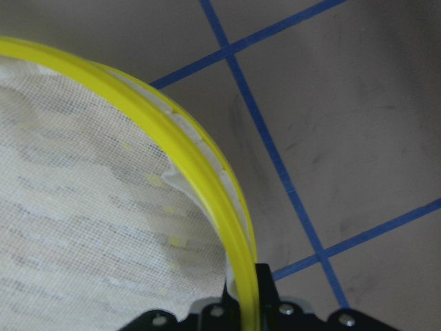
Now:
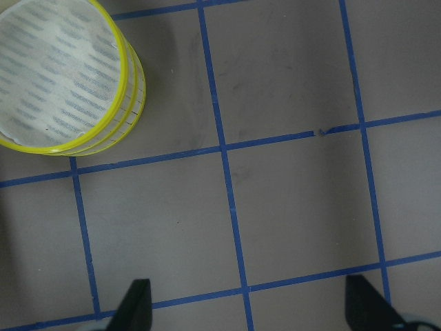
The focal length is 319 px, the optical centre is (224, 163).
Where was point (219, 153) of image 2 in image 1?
[318, 265]
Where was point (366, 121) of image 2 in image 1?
out of view
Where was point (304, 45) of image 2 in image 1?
[405, 64]
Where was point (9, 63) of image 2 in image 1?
out of view
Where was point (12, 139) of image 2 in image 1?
out of view
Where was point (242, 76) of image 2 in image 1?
[321, 140]
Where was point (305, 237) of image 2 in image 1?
out of view
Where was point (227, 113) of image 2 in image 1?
[313, 203]
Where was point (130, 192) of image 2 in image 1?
out of view
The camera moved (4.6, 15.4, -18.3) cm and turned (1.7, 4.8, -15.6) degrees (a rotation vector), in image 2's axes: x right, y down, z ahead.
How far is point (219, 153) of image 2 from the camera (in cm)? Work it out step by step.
Same point in image 1: (318, 265)
Lens distortion: small
Without the rotation = (318, 265) rotated by (-1.7, -4.8, 15.6) degrees = (259, 291)
Shift in y = 291 - 153 = 138 px
Pixels from centre = 291 - 163 = 128 px
Depth = (focal length * move down - pixels from centre * move ahead) / shift = (319 * 15.4 - 128 * (-18.3)) / 138 = (4912.6 - (-2342.4)) / 138 = 7255 / 138 = 52.6 cm
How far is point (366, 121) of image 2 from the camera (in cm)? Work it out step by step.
Same point in image 1: out of view, so can't triangulate
Depth by eye ~ 53.5 cm
